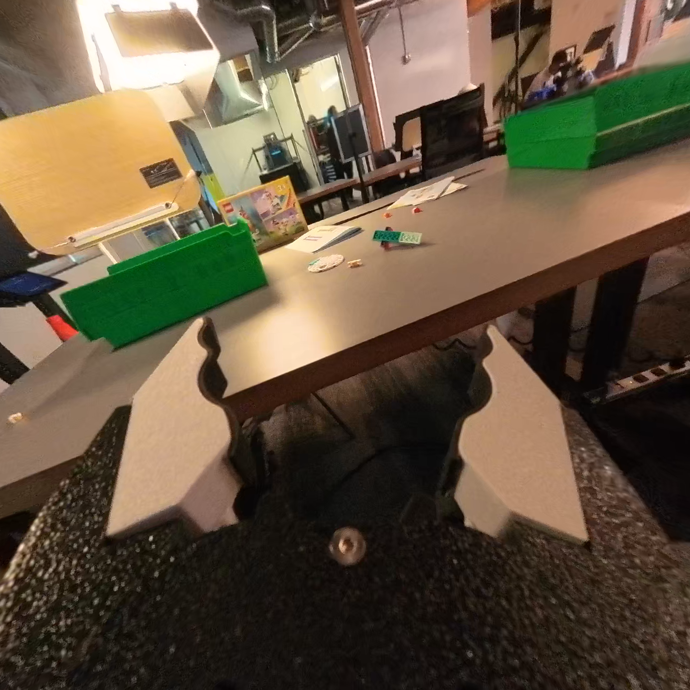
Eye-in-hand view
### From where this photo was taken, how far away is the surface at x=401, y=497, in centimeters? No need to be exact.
Estimated at 89 cm.

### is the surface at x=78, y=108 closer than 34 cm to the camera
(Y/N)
N

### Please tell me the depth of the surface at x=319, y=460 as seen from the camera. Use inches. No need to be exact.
43 in from the camera.

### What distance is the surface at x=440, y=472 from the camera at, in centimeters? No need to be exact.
Around 92 cm.

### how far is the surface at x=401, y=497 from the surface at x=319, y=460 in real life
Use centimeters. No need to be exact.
My estimate is 34 cm.

